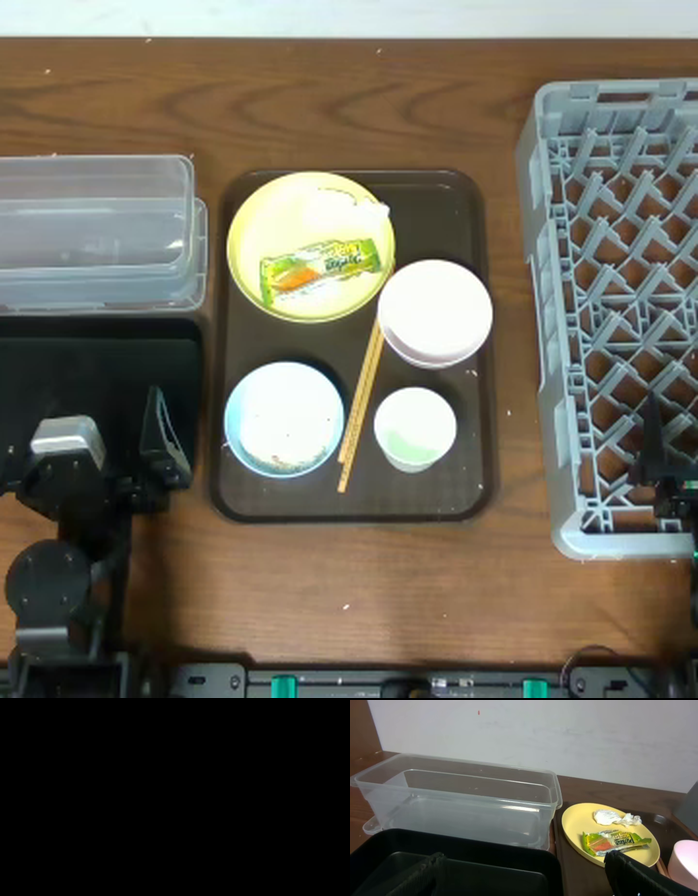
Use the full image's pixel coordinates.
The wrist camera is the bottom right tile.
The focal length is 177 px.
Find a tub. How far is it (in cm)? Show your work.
Pixel: (459, 803)
Endpoints: (358, 787), (554, 811)
Size in the image = sqrt((554 - 358)^2 + (811 - 787)^2) = 197 px
Real size: about 29.8 cm
Depth = focal length * real size / size in the image = 177 * 29.8 / 197 = 26.8 cm
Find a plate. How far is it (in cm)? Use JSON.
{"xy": [578, 822], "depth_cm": 38.8}
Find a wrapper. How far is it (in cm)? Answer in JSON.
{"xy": [613, 842], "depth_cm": 34.1}
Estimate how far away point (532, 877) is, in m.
0.267
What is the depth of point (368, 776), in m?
0.285
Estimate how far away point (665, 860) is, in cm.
32.7
